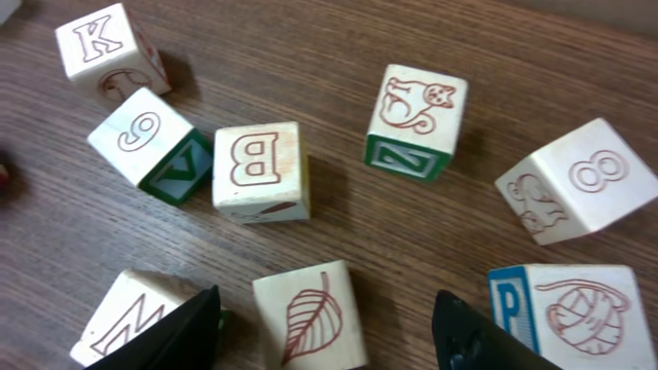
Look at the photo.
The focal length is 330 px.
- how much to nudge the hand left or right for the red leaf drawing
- left 0.6 cm
